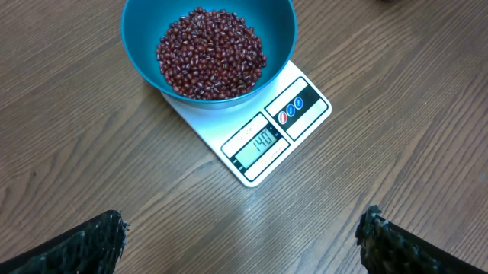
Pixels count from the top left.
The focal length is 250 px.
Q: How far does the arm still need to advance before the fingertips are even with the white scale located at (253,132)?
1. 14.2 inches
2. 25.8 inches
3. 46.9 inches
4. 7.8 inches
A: 4
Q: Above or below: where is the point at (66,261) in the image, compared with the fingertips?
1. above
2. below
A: 2
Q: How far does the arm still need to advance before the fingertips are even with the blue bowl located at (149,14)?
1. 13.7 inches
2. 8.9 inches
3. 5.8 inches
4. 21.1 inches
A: 2
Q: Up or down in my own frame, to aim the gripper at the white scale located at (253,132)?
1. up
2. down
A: 2
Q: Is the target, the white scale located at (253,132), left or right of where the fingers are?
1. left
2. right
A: 2
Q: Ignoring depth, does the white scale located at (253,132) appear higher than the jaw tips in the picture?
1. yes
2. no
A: 1
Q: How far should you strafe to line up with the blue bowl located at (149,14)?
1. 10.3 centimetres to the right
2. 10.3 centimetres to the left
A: 2
